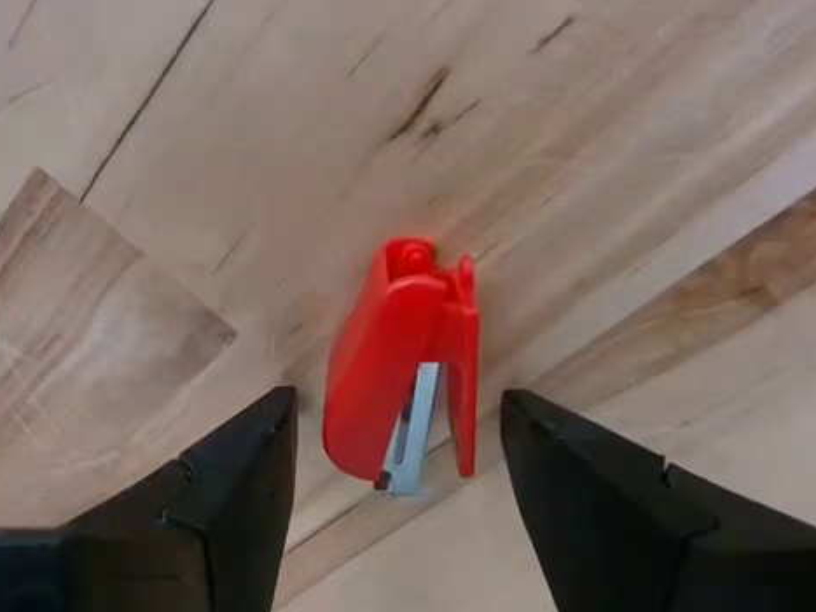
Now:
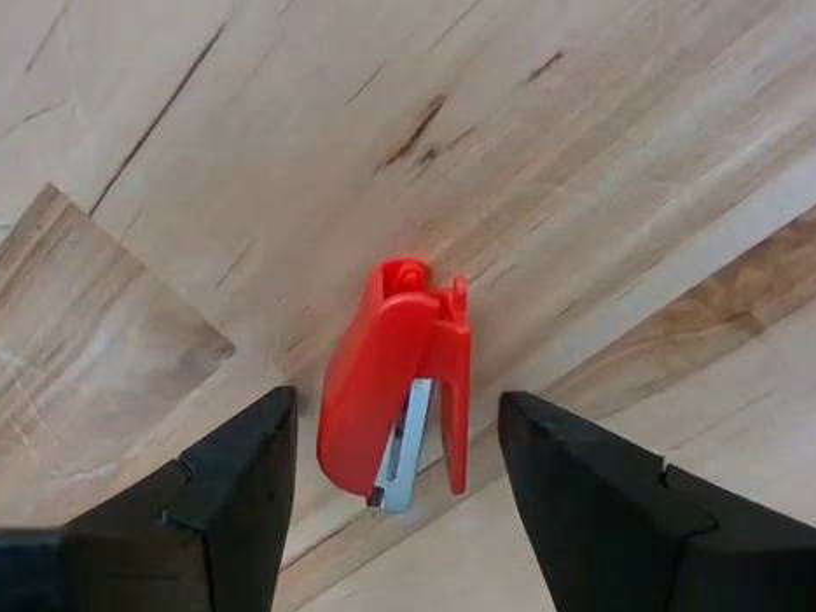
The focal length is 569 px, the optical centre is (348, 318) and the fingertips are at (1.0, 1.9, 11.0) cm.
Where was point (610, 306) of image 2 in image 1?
[621, 283]
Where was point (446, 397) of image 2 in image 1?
[454, 380]
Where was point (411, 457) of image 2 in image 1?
[418, 440]
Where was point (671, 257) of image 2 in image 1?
[684, 232]
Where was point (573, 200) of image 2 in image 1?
[585, 173]
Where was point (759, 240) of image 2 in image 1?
[775, 212]
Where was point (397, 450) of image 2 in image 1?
[404, 434]
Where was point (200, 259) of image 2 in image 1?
[197, 243]
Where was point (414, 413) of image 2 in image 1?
[421, 397]
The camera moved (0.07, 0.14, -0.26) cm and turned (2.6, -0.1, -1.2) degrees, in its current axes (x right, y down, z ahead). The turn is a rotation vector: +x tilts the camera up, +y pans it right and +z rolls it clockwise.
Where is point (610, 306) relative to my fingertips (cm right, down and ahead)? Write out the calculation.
In image 1: (621, 283)
Lens distortion: small
Without the rotation = (621, 283) rotated by (-2.6, 0.1, 1.2) degrees = (622, 315)
Shift in x = 622 - 610 = 12 px
Pixels from centre = 622 - 348 = 274 px
Depth = (focal length * move right - pixels from centre * move ahead) / shift = (569 * 0.07 - 274 * (-0.26)) / 12 = (39.83 - (-71.24)) / 12 = 111.07 / 12 = 9.3 cm
Right of the camera = (x - centre x) * depth / focal length = (610 - 348) * 9.3 / 569 = 4.3 cm
Down from the camera = (y - centre y) * depth / focal length = (306 - 318) * 9.3 / 569 = -0.2 cm
From the fingertips = (right, down, depth) - fingertips = (4.3, -0.2, 9.3) - (1.0, 1.9, 11.0) = (3.3, -2.1, -1.7) cm
Would the fingertips close on that exact spot? no
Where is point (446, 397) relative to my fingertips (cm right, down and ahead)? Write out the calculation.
In image 1: (454, 380)
Lens distortion: small
Without the rotation = (454, 380) rotated by (-2.6, 0.1, 1.2) degrees = (454, 409)
Shift in y = 409 - 397 = 12 px
Pixels from centre = 409 - 318 = 91 px
Depth = (focal length * move down - pixels from centre * move ahead) / shift = (569 * 0.14 - 91 * (-0.26)) / 12 = (79.66 - (-23.66)) / 12 = 103.32 / 12 = 8.6 cm
Right of the camera = (x - centre x) * depth / focal length = (446 - 348) * 8.6 / 569 = 1.5 cm
Down from the camera = (y - centre y) * depth / focal length = (397 - 318) * 8.6 / 569 = 1.2 cm
From the fingertips = (right, down, depth) - fingertips = (1.5, 1.2, 8.6) - (1.0, 1.9, 11.0) = (0.5, -0.7, -2.4) cm
Would the fingertips close on that exact spot? maybe
